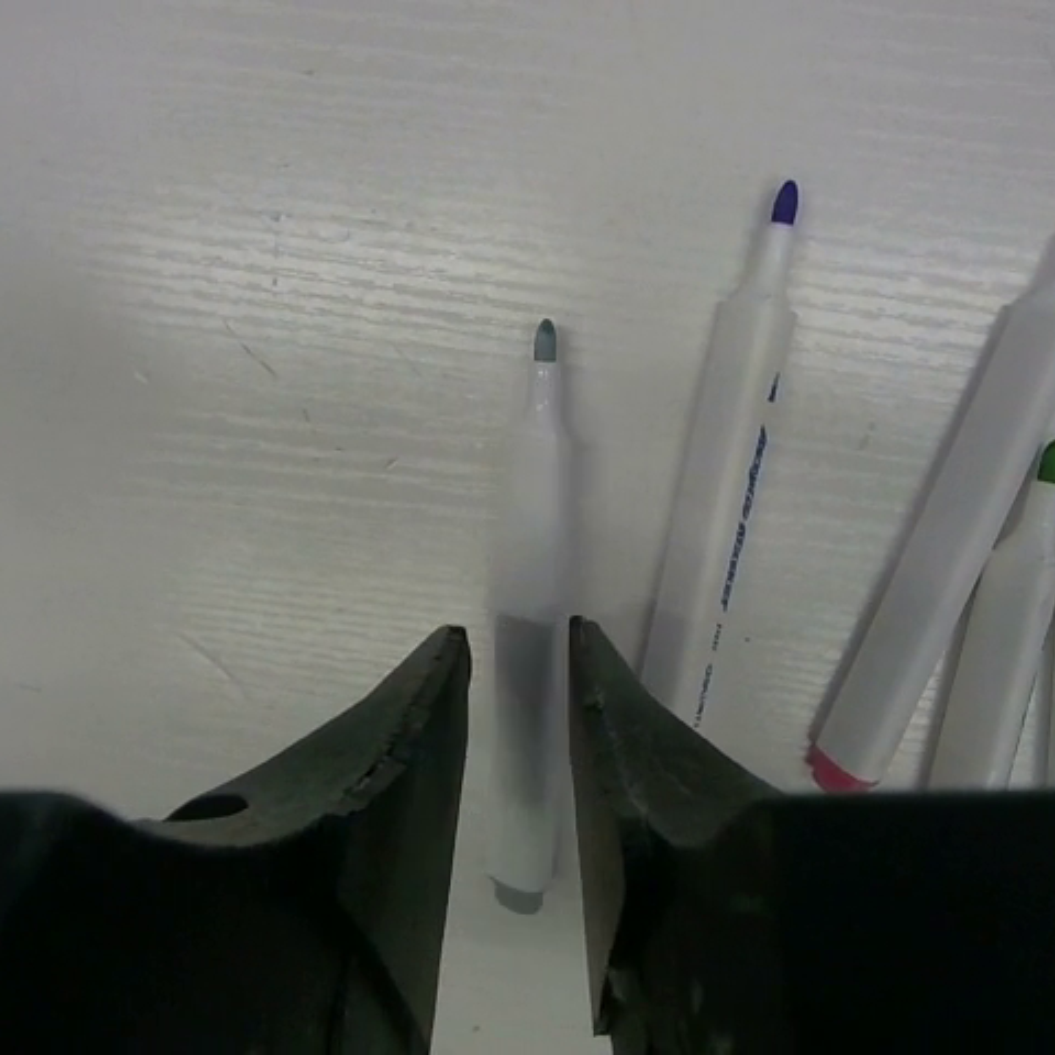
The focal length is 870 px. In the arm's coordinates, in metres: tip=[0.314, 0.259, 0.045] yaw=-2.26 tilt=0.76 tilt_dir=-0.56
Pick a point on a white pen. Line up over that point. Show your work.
White pen: at (539, 517)
Spot straight below the gripper: (531, 623)
Error right in the image: about 0.003 m
Error up in the image: about 0.020 m
Image right, in the arm's axes = (cos(yaw), sin(yaw)) = (cos(-2.26), sin(-2.26)) = (-0.636, -0.772)
Image up, in the arm's axes = (-sin(yaw), cos(yaw)) = (0.772, -0.636)
Move = error right * image right + error up * image up = 0.003 * (-0.636, -0.772) + 0.020 * (0.772, -0.636) = (0.014, -0.015) m
Target = tip + move = (0.314, 0.259) + (0.014, -0.015) = (0.328, 0.244) m
Length of the move = sqrt(0.014^2 + (-0.015)^2) = 0.021 m
Lined up to begin with (within 0.02 m)? 0.021 >= 0.02, so no
